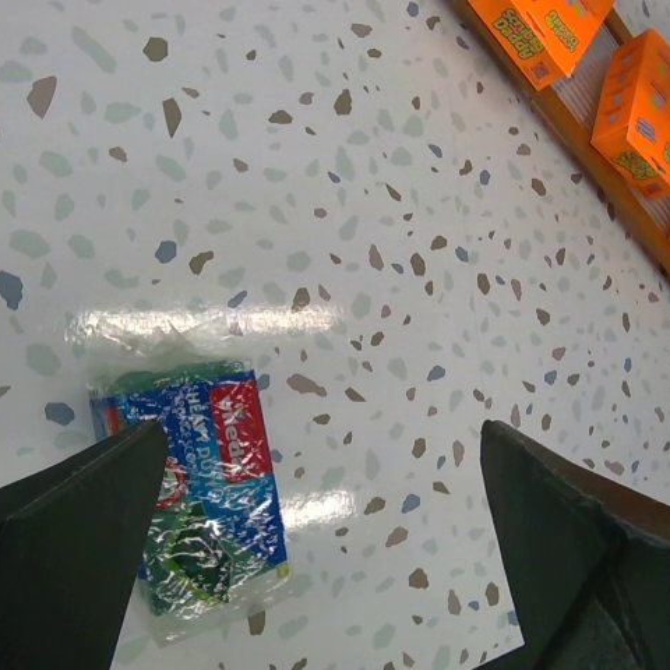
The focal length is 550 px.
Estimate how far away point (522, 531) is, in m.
0.115
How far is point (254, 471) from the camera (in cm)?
28.9
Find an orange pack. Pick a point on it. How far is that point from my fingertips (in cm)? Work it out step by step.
Where the fingertips would meet: at (320, 429), depth ≈ 14.8 cm
Orange pack: at (651, 98), depth ≈ 52.3 cm
Forward = object depth - fingertip depth = 52.3 - 14.8 = 37.5 cm
Right of the fingertips ≈ 30.0 cm
Down from the fingertips ≈ -25.8 cm
Total distance = √(forward² + right² + down²) = √(37.5² + 30.0² + (-25.8)²) = 54.5 cm
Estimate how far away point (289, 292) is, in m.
0.380
